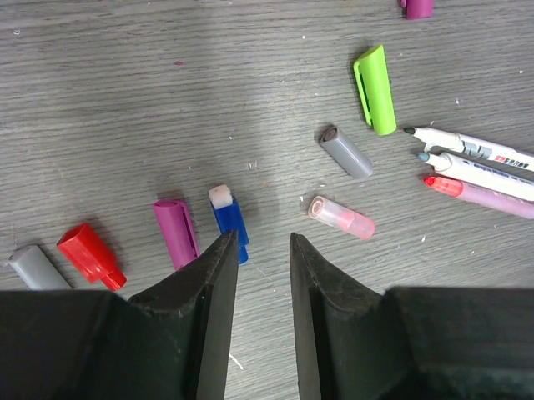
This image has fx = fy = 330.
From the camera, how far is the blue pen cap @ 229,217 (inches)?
6.1 in from the camera.

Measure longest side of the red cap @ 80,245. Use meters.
I'd say 0.034 m.

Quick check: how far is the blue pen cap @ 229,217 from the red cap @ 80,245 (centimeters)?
The distance is about 6.5 cm.

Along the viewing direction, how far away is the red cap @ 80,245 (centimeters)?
It's about 13.8 cm away.

